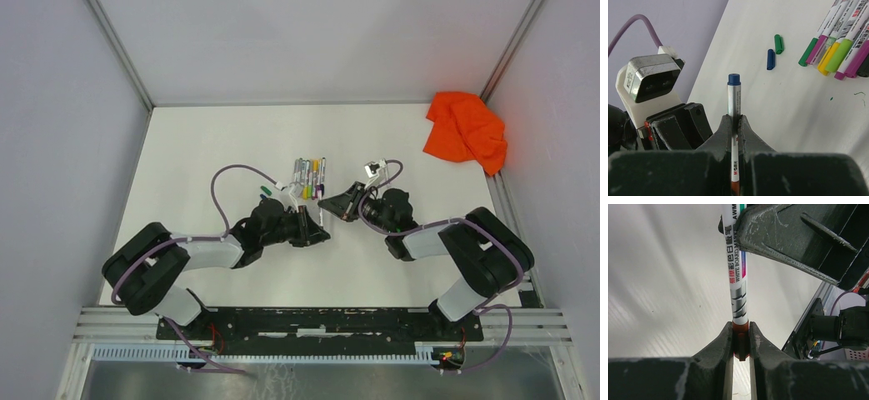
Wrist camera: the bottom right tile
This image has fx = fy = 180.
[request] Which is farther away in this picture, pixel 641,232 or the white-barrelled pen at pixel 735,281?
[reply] pixel 641,232
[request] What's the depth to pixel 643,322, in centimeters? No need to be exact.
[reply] around 16 cm
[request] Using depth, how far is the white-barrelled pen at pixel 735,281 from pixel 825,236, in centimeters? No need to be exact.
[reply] around 6 cm
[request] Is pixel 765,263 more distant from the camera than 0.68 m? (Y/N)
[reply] N
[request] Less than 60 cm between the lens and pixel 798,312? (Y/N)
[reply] Y
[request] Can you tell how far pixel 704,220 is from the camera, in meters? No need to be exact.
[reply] around 0.22 m
